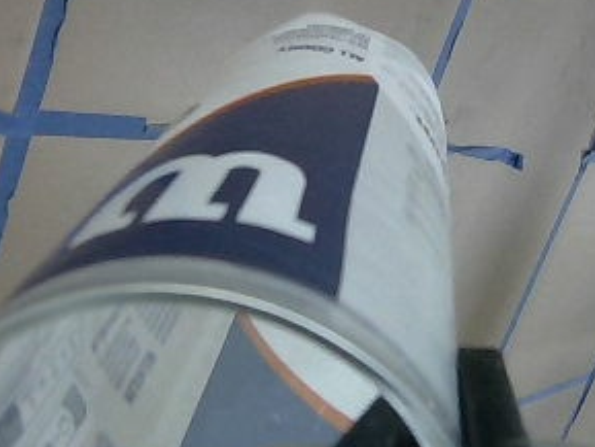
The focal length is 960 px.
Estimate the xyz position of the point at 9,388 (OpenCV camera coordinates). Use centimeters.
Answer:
(-4.8, 2.8, 16.9)

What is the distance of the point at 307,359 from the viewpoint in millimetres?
211

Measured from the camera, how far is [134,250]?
13.1cm

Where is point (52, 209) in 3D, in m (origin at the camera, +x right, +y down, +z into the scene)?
(-0.093, -0.006, 0.378)

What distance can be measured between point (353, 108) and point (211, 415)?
0.240ft

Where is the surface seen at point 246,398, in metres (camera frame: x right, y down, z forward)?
(-0.011, 0.037, 0.210)

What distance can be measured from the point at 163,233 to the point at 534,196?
571mm

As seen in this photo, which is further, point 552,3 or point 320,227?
point 552,3

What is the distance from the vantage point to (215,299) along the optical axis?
12.6 cm

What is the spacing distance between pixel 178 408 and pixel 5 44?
175 mm

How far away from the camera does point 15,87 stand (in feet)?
1.113

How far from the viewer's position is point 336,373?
7.90 inches

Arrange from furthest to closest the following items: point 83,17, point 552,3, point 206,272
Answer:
point 552,3 > point 83,17 > point 206,272

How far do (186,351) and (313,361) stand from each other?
0.028 metres

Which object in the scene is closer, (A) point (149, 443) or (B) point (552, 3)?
(A) point (149, 443)

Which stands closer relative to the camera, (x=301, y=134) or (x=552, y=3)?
(x=301, y=134)

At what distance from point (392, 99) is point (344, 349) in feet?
0.268

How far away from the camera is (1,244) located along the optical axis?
370mm

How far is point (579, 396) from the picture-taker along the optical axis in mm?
973

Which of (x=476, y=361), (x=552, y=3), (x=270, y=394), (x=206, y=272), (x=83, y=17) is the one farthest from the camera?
(x=552, y=3)

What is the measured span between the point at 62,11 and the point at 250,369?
16.6 centimetres

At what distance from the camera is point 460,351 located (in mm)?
149

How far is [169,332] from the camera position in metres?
0.212
